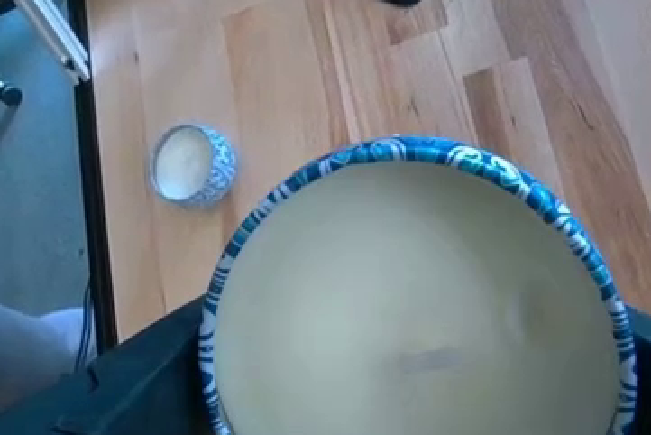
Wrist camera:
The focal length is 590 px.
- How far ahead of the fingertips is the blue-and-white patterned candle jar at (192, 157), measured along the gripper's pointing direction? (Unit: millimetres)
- 333 mm
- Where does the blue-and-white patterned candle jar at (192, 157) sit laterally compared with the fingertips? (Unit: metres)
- left: 0.136 m
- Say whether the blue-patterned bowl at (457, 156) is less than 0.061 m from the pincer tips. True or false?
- true
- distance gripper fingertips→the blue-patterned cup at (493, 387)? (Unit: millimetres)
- 25 mm
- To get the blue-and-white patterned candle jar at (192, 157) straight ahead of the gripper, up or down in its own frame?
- down
